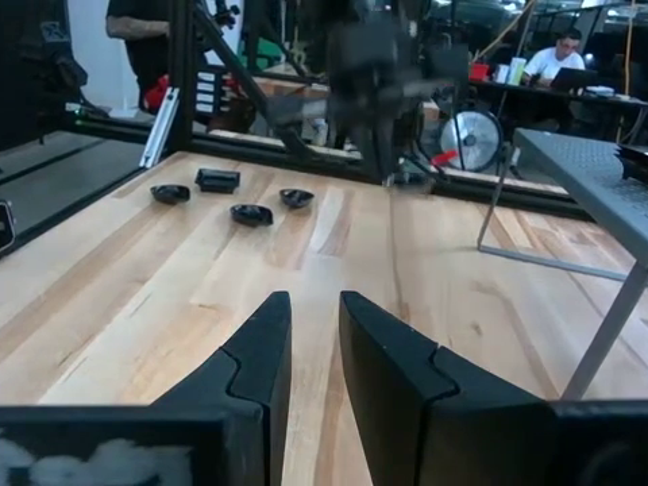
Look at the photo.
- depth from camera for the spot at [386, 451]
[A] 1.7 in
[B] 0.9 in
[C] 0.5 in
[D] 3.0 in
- [D] 3.0 in
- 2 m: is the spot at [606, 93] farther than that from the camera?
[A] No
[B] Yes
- [B] Yes
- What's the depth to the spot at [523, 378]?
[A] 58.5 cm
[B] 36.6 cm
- [B] 36.6 cm
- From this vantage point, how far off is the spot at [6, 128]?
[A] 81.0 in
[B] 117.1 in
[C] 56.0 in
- [B] 117.1 in
